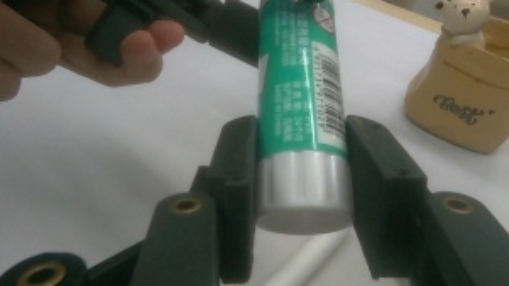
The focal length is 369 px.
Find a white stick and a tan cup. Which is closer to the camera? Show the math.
White stick: pixel (291, 276), depth ≈ 17.5 cm
Tan cup: pixel (484, 87), depth ≈ 24.1 cm
Depths: 17.5 < 24.1
Closer to the camera: white stick
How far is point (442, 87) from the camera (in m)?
0.261
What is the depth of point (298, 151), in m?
0.076
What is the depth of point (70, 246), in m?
0.186
